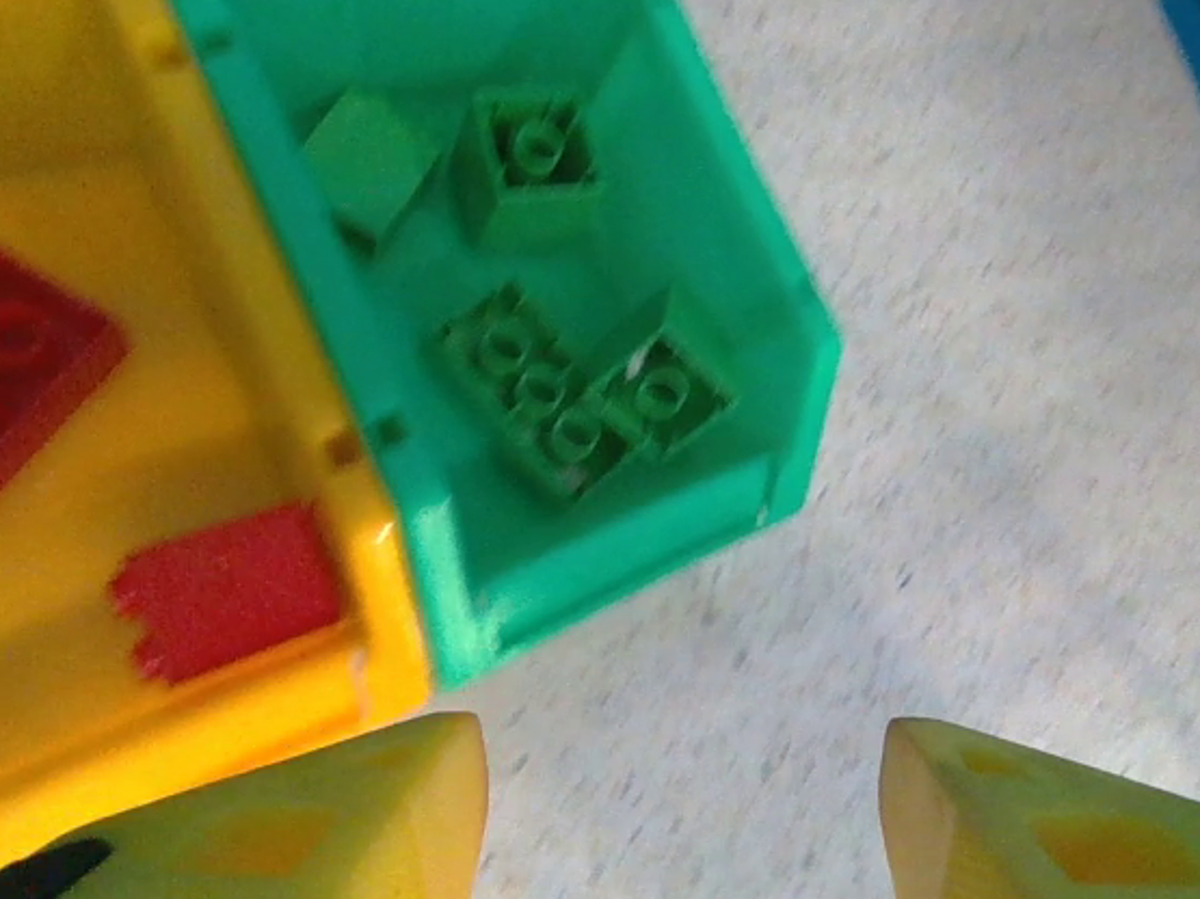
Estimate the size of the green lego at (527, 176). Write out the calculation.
Real size ≈ 4.5 cm
Edges: (527, 89), (527, 247)
Size in pixels = 247 - 89 = 158 px
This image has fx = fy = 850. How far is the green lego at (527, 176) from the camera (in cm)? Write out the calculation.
Depth = focal length · real size / size in pixels = 850 · 4.5 / 158 = 24.2 cm
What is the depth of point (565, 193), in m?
0.24
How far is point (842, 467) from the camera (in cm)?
30.9
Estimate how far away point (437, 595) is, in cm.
18.3
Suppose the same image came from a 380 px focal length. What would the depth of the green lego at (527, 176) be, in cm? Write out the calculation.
Depth = focal length · real size / size in pixels = 380 · 4.5 / 158 = 10.8 cm
